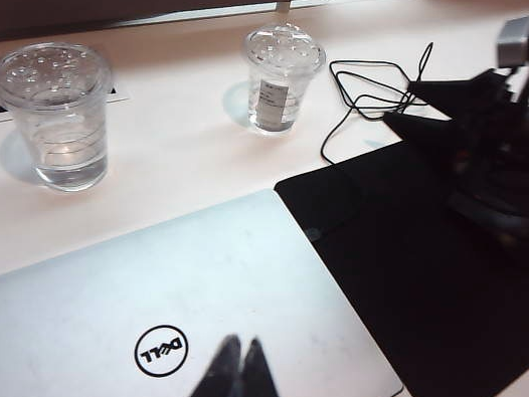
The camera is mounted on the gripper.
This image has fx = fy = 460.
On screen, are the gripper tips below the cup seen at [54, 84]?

Yep

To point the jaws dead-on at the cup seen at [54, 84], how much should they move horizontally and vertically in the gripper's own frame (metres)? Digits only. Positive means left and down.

[0.192, 0.045]

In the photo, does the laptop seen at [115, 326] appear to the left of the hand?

Yep

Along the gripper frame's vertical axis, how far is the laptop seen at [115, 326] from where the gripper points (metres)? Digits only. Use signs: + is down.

0.204

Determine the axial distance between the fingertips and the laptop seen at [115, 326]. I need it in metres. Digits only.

0.194

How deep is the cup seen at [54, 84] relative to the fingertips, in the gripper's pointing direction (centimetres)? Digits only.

31.0

